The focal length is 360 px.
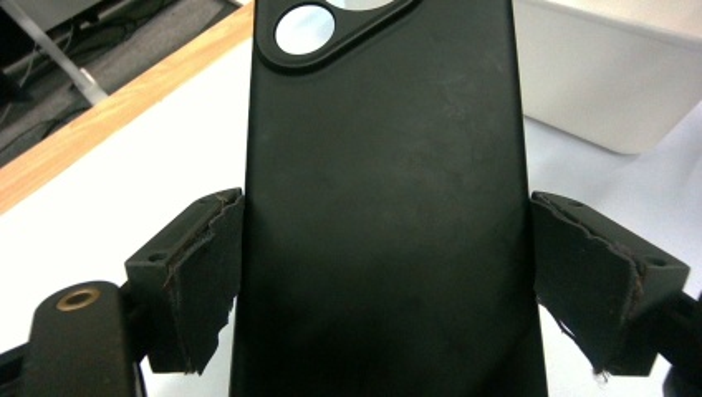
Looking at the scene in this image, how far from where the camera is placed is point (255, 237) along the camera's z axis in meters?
0.096

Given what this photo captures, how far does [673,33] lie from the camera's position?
0.575 ft

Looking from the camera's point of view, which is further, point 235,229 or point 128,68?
point 128,68

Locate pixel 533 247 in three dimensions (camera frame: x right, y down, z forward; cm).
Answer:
(4.5, 1.2, 8.9)

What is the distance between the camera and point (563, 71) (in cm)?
22.8

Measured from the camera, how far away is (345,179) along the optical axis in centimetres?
9.5

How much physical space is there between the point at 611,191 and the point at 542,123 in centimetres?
7.0

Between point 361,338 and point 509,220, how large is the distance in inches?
1.86

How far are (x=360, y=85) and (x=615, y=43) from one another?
0.595ft

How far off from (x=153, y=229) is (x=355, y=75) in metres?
0.245

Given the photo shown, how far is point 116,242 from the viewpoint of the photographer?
0.276m

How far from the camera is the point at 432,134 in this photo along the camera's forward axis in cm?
9.4

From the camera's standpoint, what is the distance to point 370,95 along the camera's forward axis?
0.317 ft

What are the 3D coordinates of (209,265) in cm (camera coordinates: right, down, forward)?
(-3.0, 1.4, 7.7)

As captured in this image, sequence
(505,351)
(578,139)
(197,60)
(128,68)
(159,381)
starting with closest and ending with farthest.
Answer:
(505,351)
(159,381)
(578,139)
(197,60)
(128,68)

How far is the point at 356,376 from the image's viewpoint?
0.290 feet

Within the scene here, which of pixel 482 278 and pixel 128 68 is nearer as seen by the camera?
pixel 482 278

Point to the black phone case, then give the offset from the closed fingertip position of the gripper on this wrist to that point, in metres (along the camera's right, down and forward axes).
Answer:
(381,191), offset (-0.002, -0.010, -0.020)
